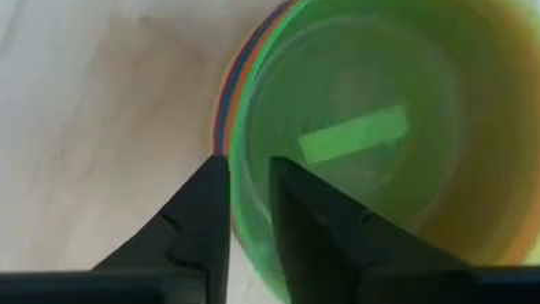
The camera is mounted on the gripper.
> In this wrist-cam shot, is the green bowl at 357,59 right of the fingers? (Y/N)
Y
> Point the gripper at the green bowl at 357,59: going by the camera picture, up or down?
Move the hand up.
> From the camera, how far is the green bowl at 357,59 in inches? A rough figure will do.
Roughly 7 inches.
